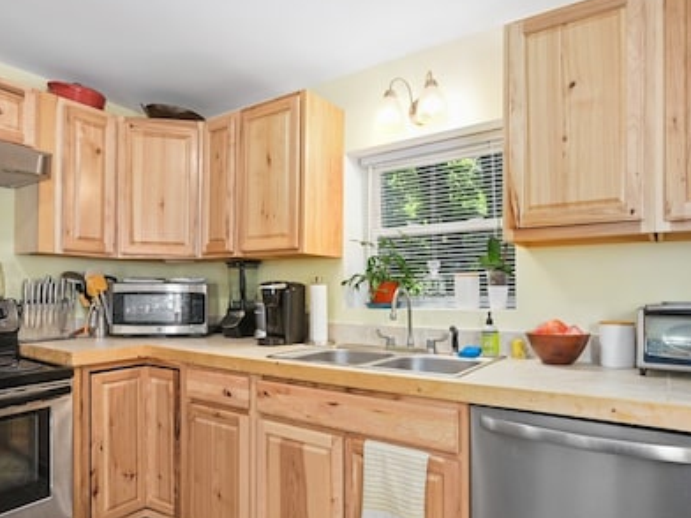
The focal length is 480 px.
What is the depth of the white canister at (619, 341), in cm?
171.3
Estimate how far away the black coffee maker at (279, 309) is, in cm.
242.6
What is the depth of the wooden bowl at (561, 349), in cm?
174.3
